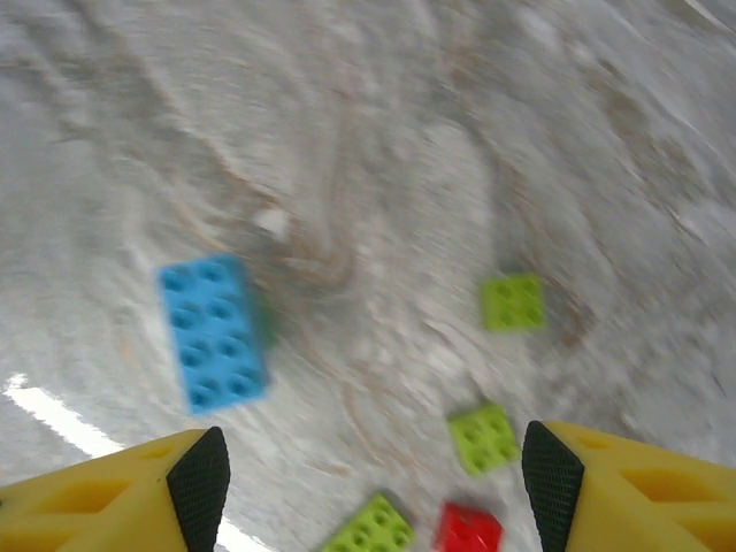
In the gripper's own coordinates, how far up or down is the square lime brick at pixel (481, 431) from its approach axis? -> down by 115 mm
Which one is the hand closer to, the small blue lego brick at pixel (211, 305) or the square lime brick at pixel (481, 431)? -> the small blue lego brick
